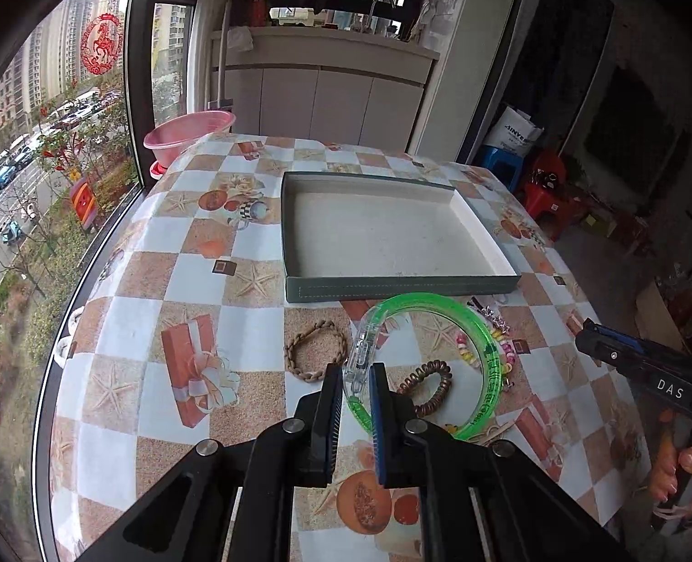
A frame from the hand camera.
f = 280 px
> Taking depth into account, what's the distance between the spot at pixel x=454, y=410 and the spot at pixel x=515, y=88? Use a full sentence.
The distance separating the spot at pixel x=454, y=410 and the spot at pixel x=515, y=88 is roughly 81.3 in.
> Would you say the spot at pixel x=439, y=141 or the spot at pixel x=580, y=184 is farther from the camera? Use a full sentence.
Of the spot at pixel x=439, y=141 and the spot at pixel x=580, y=184, the one sitting further away is the spot at pixel x=580, y=184.
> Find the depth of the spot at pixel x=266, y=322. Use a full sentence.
The camera is separated from the spot at pixel x=266, y=322 by 9.9 in.
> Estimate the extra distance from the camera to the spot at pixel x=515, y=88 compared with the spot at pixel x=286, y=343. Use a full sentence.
The front-to-back separation from the spot at pixel x=286, y=343 back to the spot at pixel x=515, y=88 is 41.8 in.
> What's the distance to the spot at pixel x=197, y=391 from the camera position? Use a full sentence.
The spot at pixel x=197, y=391 appears at a camera distance of 7.6 in.
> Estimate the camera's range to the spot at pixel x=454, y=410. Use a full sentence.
The spot at pixel x=454, y=410 appears at a camera distance of 8.7 in.
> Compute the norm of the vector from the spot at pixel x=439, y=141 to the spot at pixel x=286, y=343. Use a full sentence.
The distance of the spot at pixel x=439, y=141 from the spot at pixel x=286, y=343 is about 60.6 in.
